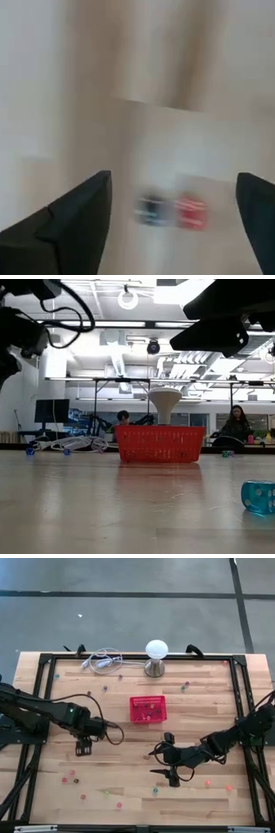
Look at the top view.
- the point at column 255, row 213 depth (from camera): 89 mm
- measured distance the red die seen at column 191, row 214 to the point at column 138, row 76: 94 mm
- the point at column 6, row 34 distance from lens: 167 mm
- the dark die seen at column 151, row 210 distance from viewpoint: 185 mm
